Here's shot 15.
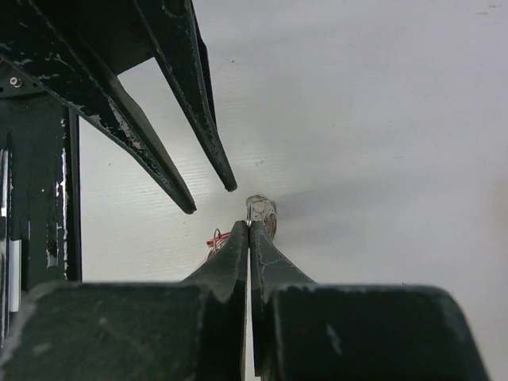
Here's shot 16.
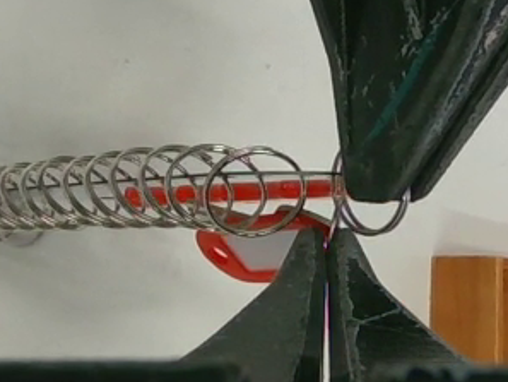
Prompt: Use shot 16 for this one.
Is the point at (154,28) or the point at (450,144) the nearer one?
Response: The point at (450,144)

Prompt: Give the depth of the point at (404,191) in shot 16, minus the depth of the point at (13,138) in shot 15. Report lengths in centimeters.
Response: -20.1 centimetres

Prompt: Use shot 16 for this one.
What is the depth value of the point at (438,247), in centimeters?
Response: 42.8 centimetres

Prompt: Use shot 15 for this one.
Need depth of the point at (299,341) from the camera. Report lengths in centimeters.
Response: 3.0 centimetres

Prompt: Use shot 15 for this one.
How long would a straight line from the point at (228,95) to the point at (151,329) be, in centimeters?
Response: 31.7 centimetres

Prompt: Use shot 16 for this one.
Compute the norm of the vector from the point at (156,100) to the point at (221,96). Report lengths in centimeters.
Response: 3.6 centimetres

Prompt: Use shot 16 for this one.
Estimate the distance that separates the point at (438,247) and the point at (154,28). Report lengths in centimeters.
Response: 23.6 centimetres

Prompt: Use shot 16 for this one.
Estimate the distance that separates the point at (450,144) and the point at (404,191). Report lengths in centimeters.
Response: 1.3 centimetres

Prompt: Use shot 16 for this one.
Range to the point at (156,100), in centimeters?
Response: 29.6 centimetres

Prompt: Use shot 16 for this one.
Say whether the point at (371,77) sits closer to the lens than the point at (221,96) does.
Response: Yep

